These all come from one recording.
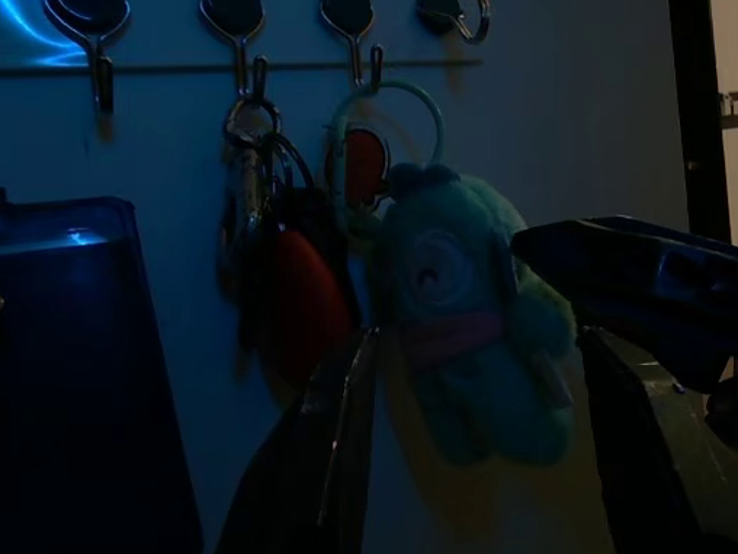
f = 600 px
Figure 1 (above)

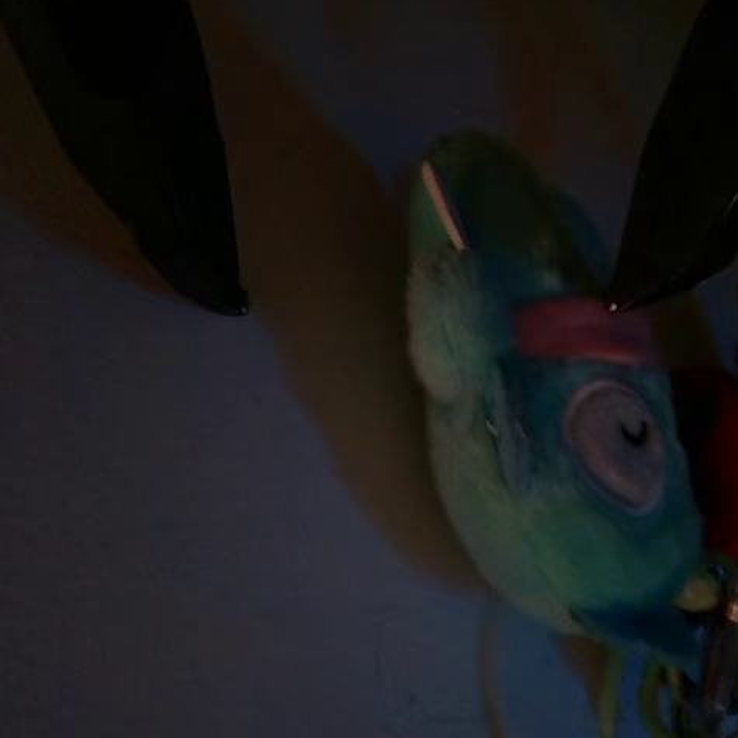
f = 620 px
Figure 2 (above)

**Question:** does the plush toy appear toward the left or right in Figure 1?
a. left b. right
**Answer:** b.

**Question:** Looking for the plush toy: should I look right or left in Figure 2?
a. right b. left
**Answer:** a.

